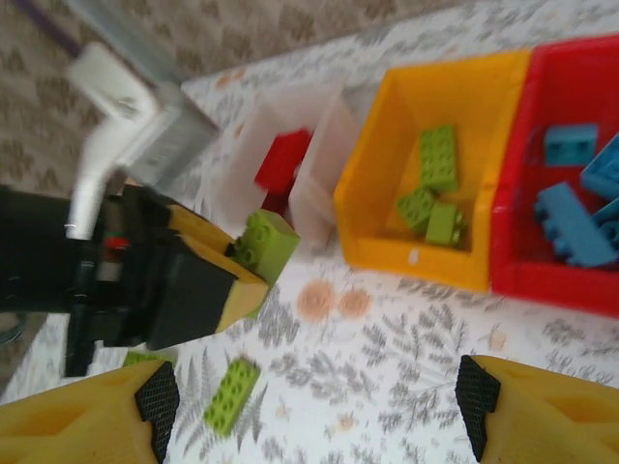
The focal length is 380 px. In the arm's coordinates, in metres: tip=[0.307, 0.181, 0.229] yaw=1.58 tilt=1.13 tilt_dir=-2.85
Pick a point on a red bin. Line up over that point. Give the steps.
Red bin: pixel (551, 281)
Going straight down, the gripper lands at: (482, 446)
Error right in the image ≈ 0.071 m
Error up in the image ≈ 0.080 m
Image right, in the arm's axes = (cos(yaw), sin(yaw)) = (cos(1.58), sin(1.58)) = (-0.009, 1.000)
Image up, in the arm's axes = (-sin(yaw), cos(yaw)) = (-1.000, -0.009)
Move = error right × image right + error up × image up = 0.071 × (-0.009, 1.000) + 0.080 × (-1.000, -0.009) = (-0.081, 0.070) m
Target = tip + move = (0.307, 0.181) + (-0.081, 0.070) = (0.226, 0.251) m
Length of the move = √((-0.081)² + 0.070²) = 0.107 m
Lined up to begin with (within 0.02 m)? 0.107 ≥ 0.02, so no
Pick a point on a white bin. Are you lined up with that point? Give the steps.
White bin: pixel (319, 169)
Going straight down, the gripper lands at: (482, 446)
Error right in the image ≈ -0.074 m
Error up in the image ≈ 0.227 m
Image right, in the arm's axes = (cos(yaw), sin(yaw)) = (cos(1.58), sin(1.58)) = (-0.009, 1.000)
Image up, in the arm's axes = (-sin(yaw), cos(yaw)) = (-1.000, -0.009)
Move = error right × image right + error up × image up = -0.074 × (-0.009, 1.000) + 0.227 × (-1.000, -0.009) = (-0.226, -0.076) m
Target = tip + move = (0.307, 0.181) + (-0.226, -0.076) = (0.081, 0.105) m
Length of the move = √((-0.226)² + (-0.076)²) = 0.238 m
Lined up (within 0.02 m)? 0.238 ≥ 0.02, so no
